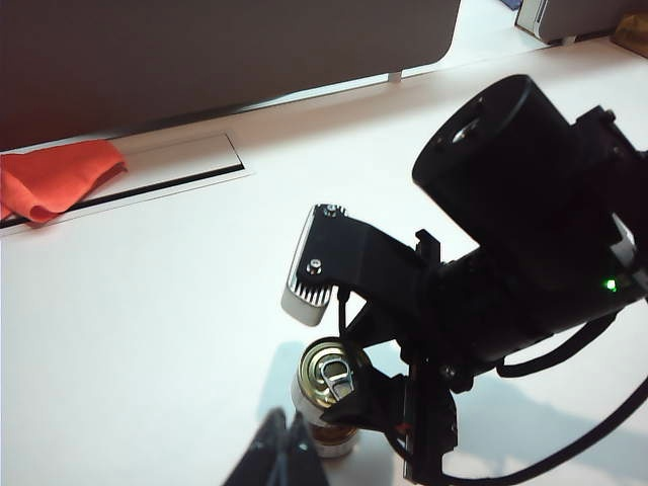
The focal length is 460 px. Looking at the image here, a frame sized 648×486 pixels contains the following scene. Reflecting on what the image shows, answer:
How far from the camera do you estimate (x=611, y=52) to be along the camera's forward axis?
3.036ft

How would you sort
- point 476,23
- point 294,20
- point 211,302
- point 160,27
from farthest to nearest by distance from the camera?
point 476,23, point 294,20, point 160,27, point 211,302

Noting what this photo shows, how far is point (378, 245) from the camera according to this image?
25.9cm

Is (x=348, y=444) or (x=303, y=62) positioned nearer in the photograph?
(x=348, y=444)

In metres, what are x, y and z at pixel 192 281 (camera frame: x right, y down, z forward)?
(-0.151, 0.041, 0.495)

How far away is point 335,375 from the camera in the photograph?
0.325 meters

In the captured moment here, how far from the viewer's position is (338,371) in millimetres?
327

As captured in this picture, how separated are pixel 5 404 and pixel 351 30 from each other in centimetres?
63.0

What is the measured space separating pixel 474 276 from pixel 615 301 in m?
0.065

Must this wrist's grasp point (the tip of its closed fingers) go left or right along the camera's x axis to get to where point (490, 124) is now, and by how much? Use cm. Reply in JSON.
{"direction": "right", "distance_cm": 7.4}

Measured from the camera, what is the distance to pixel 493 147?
0.183m

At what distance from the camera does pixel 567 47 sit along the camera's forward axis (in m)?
0.936

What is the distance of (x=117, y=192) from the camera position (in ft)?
1.944

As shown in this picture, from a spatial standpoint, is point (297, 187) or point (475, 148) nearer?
point (475, 148)

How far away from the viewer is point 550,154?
0.597 ft

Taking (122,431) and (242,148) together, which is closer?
(122,431)

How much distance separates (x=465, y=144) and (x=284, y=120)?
0.561 m

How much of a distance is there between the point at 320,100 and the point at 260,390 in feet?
1.684

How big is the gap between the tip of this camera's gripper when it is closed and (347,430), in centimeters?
26.2

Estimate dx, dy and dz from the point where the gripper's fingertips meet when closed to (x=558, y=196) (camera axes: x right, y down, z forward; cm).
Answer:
(10.1, -5.7, 9.3)

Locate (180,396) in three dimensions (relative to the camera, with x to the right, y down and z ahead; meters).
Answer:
(-0.134, 0.134, 0.406)

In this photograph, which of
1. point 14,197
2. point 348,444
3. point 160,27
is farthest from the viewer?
point 160,27

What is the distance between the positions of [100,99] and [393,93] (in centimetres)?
45.2

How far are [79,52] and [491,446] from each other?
62.1cm

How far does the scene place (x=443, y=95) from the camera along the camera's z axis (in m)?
0.787

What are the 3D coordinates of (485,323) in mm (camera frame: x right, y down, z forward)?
(80, 41, 240)

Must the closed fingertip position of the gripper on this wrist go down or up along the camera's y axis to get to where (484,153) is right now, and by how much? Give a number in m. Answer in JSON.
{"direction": "up", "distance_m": 0.074}
